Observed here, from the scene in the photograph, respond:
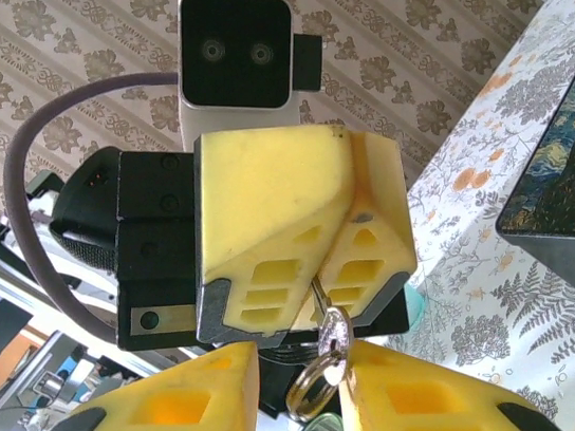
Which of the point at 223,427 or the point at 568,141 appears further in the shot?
the point at 568,141

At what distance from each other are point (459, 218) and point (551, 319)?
219 mm

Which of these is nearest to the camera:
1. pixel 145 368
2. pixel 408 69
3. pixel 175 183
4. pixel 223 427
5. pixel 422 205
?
pixel 223 427

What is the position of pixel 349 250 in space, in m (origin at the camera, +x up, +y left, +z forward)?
(-0.007, -0.013, 0.085)

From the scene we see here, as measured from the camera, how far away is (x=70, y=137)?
2.446 feet

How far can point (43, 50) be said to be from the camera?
714 mm

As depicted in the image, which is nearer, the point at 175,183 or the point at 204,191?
the point at 204,191

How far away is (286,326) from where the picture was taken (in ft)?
0.359

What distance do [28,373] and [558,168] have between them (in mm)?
1029

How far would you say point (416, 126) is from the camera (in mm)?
779

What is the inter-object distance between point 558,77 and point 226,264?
1.918ft

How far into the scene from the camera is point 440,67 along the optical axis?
2.502ft

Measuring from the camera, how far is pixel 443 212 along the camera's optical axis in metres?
0.568

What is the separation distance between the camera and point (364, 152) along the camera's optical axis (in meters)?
0.075

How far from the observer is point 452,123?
2.567ft

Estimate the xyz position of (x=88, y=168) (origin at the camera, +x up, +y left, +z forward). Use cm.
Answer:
(2.4, 10.0, 20.6)

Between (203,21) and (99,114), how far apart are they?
0.679 m
